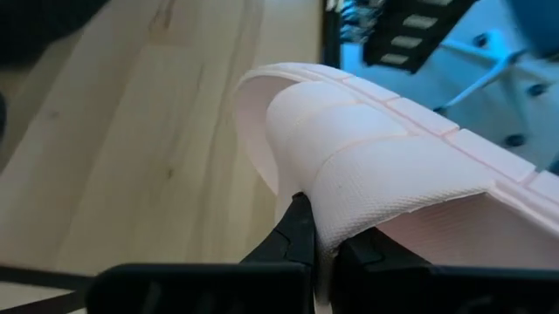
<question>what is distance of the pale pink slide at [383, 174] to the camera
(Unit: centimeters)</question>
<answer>8.5 cm</answer>
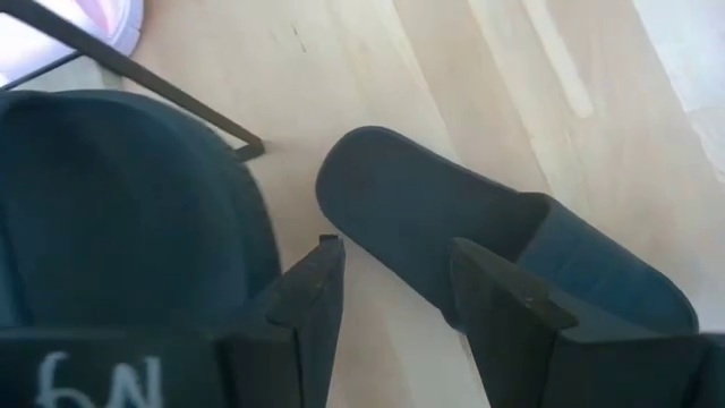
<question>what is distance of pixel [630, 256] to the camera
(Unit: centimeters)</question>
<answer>20.8 cm</answer>
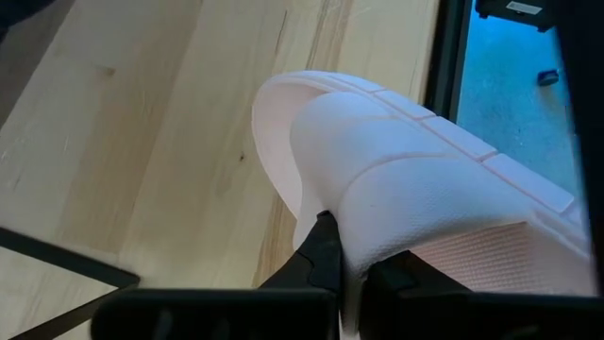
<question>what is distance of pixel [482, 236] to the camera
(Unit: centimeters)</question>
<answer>9.8 cm</answer>
